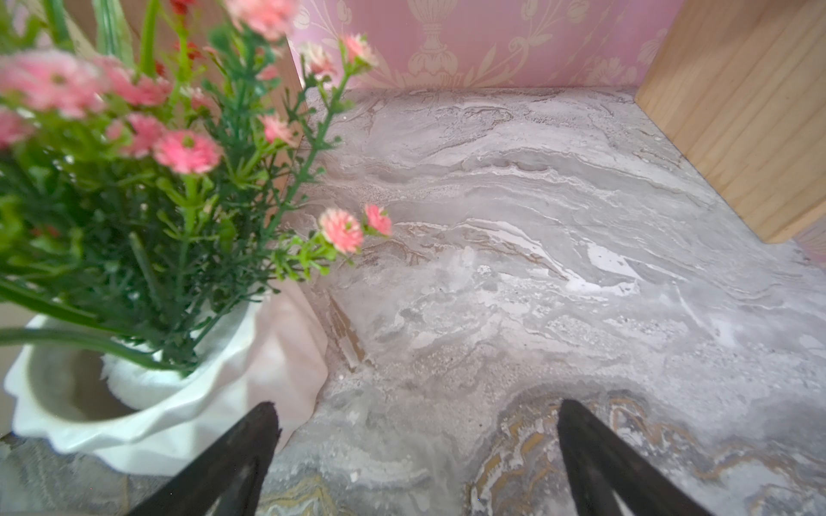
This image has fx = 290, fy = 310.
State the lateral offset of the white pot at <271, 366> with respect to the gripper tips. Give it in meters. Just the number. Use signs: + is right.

-0.056

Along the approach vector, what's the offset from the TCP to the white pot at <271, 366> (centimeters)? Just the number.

1.9

